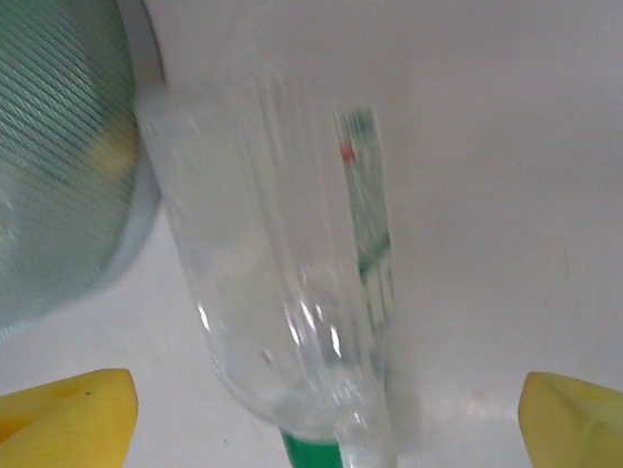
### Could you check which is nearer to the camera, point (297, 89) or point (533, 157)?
point (533, 157)

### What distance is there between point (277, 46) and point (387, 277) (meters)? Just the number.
0.098

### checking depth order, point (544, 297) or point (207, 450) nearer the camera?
point (544, 297)

